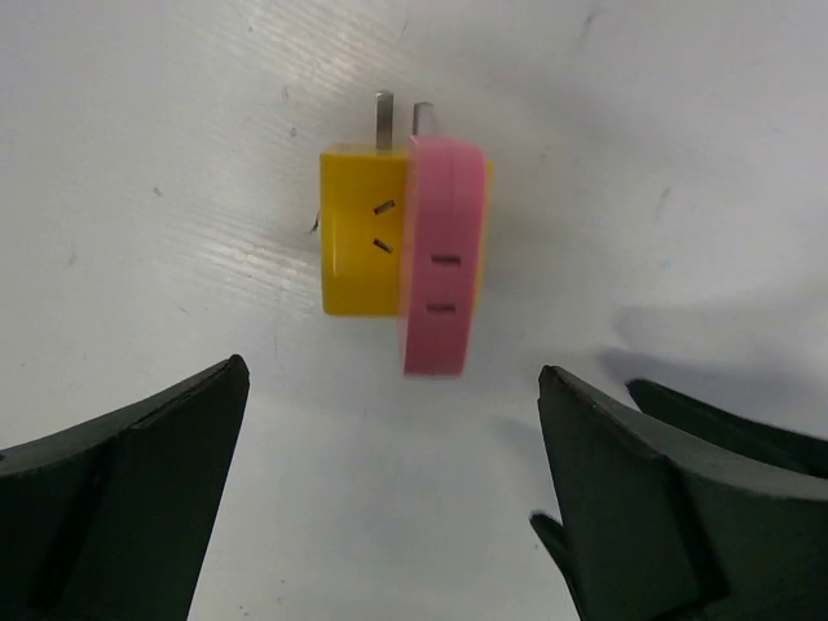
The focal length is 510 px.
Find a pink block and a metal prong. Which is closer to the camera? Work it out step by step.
Pink block: pixel (446, 167), depth ≈ 11.4 cm
Metal prong: pixel (383, 97), depth ≈ 21.2 cm
Depths: 11.4 < 21.2
Closer to the camera: pink block
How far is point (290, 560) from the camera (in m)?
0.305
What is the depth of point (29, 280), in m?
0.229
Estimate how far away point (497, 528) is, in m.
0.309
